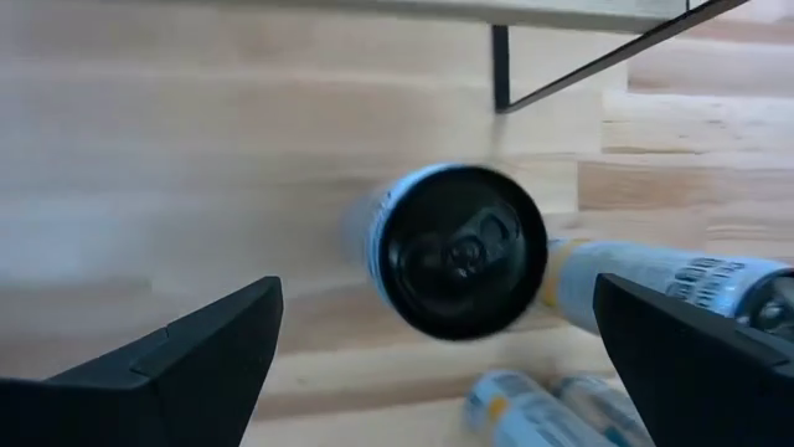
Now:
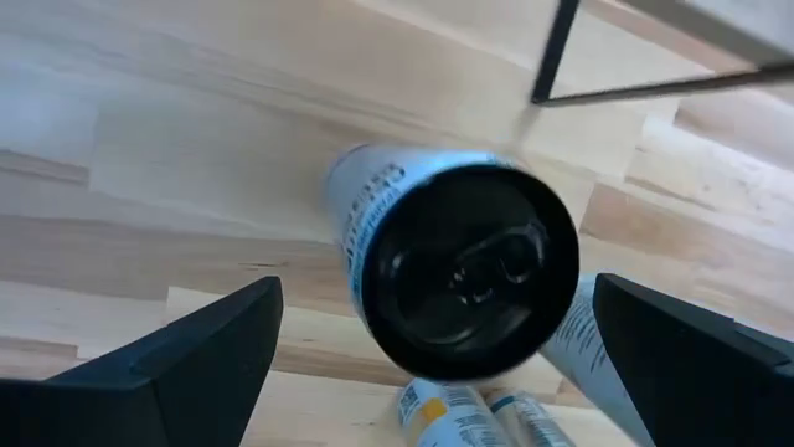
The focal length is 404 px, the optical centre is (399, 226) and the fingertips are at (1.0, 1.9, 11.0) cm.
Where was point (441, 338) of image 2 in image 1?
[455, 309]
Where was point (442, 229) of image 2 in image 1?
[430, 224]
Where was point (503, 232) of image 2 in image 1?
[477, 216]
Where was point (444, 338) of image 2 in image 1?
[457, 308]
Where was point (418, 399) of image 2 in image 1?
[481, 401]
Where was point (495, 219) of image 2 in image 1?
[468, 207]
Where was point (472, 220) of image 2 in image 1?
[450, 213]
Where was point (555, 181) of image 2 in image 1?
[539, 171]
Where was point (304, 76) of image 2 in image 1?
[304, 151]
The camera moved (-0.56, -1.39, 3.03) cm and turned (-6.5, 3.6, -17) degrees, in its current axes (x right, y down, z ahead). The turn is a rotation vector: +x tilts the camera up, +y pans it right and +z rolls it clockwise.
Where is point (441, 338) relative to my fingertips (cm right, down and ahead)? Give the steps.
Match in image 1: (455, 309)
Lens distortion: small
Without the rotation = (455, 309) rotated by (6.5, -3.6, 17) degrees = (410, 271)
Shift in y = 271 - 338 = -67 px
Pixels from centre = 271 - 226 = 45 px
Depth = (focal length * move down - pixels from centre * move ahead) / shift = (404 * (-1.39) - 45 * 3.03) / (-67) = (-561.56 - 136.35) / (-67) = -697.91 / (-67) = 10.4 cm
Right of the camera = (x - centre x) * depth / focal length = (441 - 399) * 10.4 / 404 = 1.1 cm
Down from the camera = (y - centre y) * depth / focal length = (338 - 226) * 10.4 / 404 = 2.9 cm
Offset = (right, down, depth) - fingertips = (1.1, 2.9, 10.4) - (1.0, 1.9, 11.0) = (0.1, 1.0, -0.6) cm
Would closing now pinch that exact spot? yes
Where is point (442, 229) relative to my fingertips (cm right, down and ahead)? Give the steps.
Match in image 1: (430, 224)
Lens distortion: small
Without the rotation = (430, 224) rotated by (6.5, -3.6, 17) degrees = (411, 184)
Shift in y = 184 - 229 = -45 px
Pixels from centre = 184 - 226 = -42 px
Depth = (focal length * move down - pixels from centre * move ahead) / shift = (404 * (-1.39) - (-42) * 3.03) / (-45) = (-561.56 - (-127.26)) / (-45) = -434.3 / (-45) = 9.7 cm
Right of the camera = (x - centre x) * depth / focal length = (442 - 399) * 9.7 / 404 = 1.0 cm
Down from the camera = (y - centre y) * depth / focal length = (229 - 226) * 9.7 / 404 = 0.1 cm
Offset = (right, down, depth) - fingertips = (1.0, 0.1, 9.7) - (1.0, 1.9, 11.0) = (0.0, -1.8, -1.3) cm
Would closing now pinch that exact spot? no
